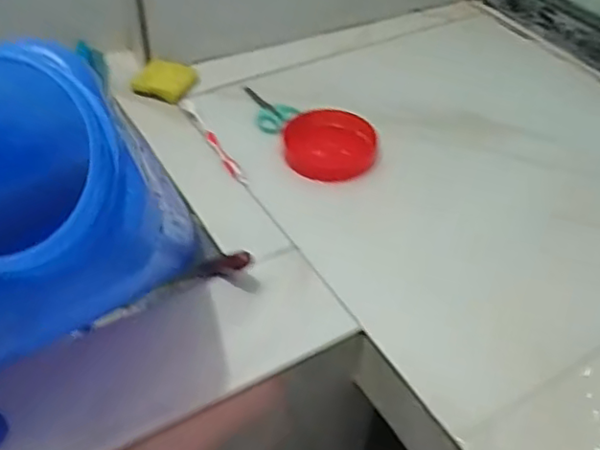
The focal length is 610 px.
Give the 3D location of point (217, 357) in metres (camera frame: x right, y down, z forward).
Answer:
(-0.079, 0.126, 0.579)

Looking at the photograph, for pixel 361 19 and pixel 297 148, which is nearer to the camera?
pixel 297 148

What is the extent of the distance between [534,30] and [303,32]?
0.396m

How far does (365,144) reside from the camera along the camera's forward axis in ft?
2.636

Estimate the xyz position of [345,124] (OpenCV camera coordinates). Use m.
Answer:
(0.061, -0.133, 0.821)

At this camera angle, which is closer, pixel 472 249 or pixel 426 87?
pixel 472 249

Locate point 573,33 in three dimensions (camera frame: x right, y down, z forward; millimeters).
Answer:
(442, -310, 1000)

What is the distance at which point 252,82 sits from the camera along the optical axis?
936 mm

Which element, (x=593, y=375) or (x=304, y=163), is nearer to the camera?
(x=593, y=375)

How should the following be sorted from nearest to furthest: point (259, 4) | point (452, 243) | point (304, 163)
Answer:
point (452, 243) < point (304, 163) < point (259, 4)

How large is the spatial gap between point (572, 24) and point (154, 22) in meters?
0.658

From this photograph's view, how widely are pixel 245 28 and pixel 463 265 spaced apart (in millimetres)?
528

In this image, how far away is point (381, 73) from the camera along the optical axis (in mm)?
1024

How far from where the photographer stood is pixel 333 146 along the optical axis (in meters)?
0.805

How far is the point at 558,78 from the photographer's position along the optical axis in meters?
1.002

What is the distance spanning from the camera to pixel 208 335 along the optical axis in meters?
0.594

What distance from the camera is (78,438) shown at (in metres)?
0.512

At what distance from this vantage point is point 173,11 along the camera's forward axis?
901 mm

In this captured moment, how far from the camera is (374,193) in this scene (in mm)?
752

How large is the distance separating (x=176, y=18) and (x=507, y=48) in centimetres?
54.9

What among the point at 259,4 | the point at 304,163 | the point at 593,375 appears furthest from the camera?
the point at 259,4

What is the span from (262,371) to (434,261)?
0.242 metres

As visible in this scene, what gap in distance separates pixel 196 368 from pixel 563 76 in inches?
30.45
